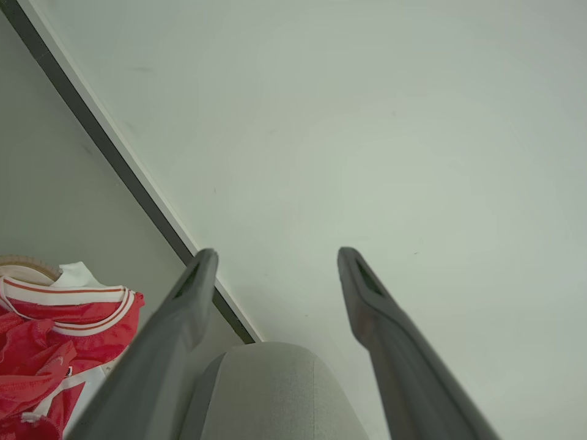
Could you check which is nearer to the camera, the clothing at pixel column 13, row 354 or the point at column 187, row 108? Tell me briefly.
The clothing at pixel column 13, row 354, it seems.

I want to know how far the seat at pixel column 270, row 390 is from the camera. A rough figure will do. Tell me briefly.
Somewhere near 585 millimeters.

Quick one: the point at column 101, row 279 nearer the lens than the point at column 251, row 327?
yes

what is the distance from camera to the point at column 559, row 269 minus the distance to the point at column 200, row 152
A rough figure will do. Tell me briefly.
The point at column 559, row 269 sits 132 millimeters further back.

In terms of distance to the camera, which is greater: the point at column 211, row 203 or the point at column 123, row 107? Tell me briefly.
Probably the point at column 211, row 203.

